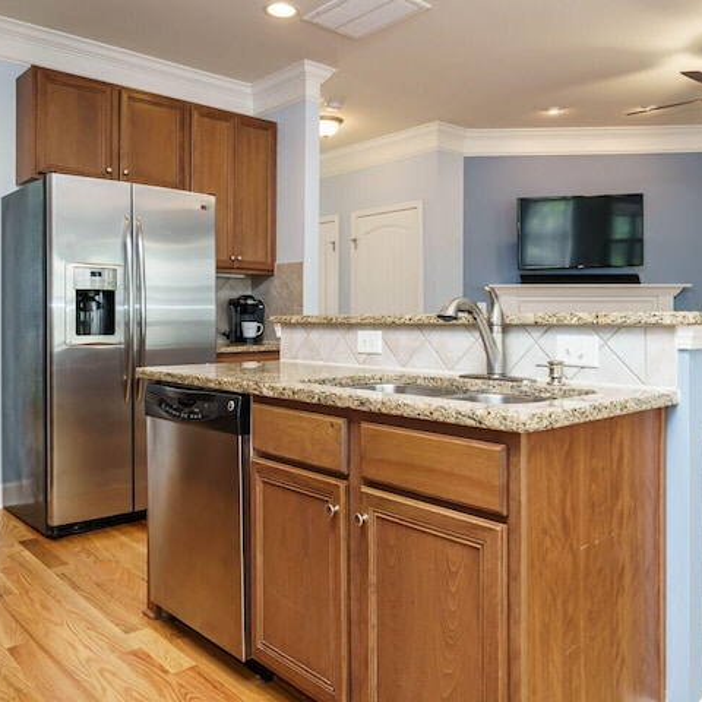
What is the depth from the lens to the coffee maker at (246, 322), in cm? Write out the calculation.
Edge pixels: (246, 294), (246, 343)
True size across the view ~ 32.9 cm
Apparent size = 343 - 294 = 49 px
Focal length ~ 680 px
Depth = focal length * true size / apparent size = 680 * 32.9 / 49 = 456.6 cm
